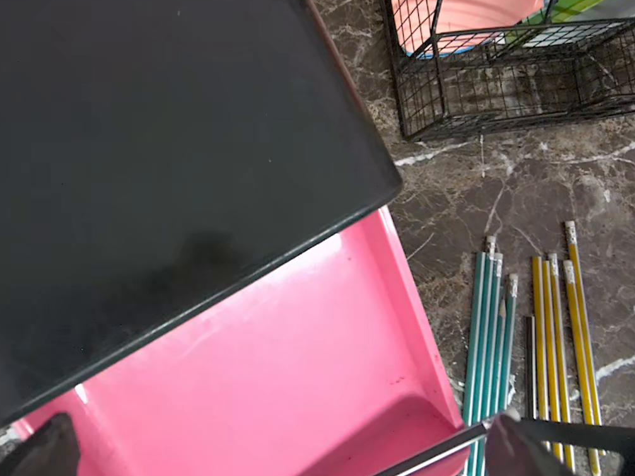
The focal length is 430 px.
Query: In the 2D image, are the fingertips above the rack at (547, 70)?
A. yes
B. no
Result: B. no
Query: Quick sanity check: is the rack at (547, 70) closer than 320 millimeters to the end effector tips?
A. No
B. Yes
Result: A. No
